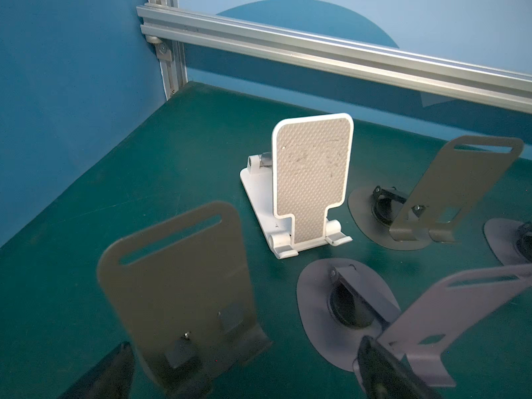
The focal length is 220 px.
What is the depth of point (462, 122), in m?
0.321
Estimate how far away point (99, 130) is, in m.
0.296
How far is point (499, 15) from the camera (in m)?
0.254
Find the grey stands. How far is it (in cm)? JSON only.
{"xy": [179, 276], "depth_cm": 9.6}
